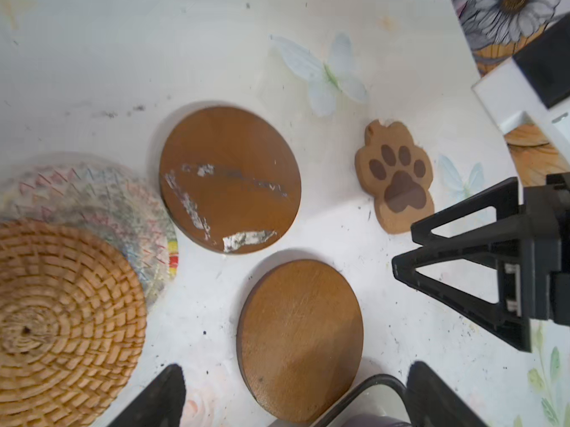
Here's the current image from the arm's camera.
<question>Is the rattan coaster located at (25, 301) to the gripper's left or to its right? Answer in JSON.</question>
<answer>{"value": "left"}</answer>
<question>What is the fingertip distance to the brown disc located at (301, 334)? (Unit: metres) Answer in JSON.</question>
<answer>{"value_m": 0.127}</answer>
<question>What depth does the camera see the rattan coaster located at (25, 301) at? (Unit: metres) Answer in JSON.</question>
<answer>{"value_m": 0.144}</answer>
